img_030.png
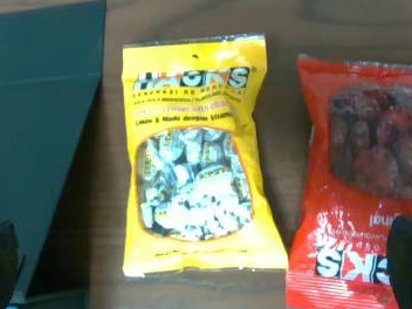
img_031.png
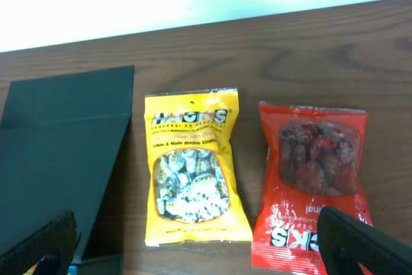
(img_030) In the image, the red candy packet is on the right.
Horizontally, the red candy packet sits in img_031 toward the right.
